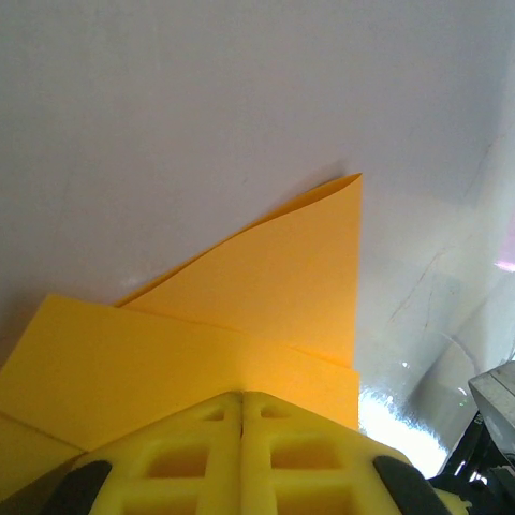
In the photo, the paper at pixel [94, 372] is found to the left of the gripper.
